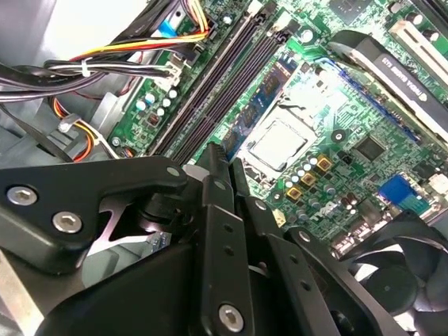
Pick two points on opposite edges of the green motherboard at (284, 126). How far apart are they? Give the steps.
Physical size ≈ 22.6 cm
Endpoints: (115, 126), (432, 126)
Size in the image = 432 − 115 = 317 px
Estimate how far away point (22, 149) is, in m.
0.211
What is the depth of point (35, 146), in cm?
21.9
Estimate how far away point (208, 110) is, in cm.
25.3
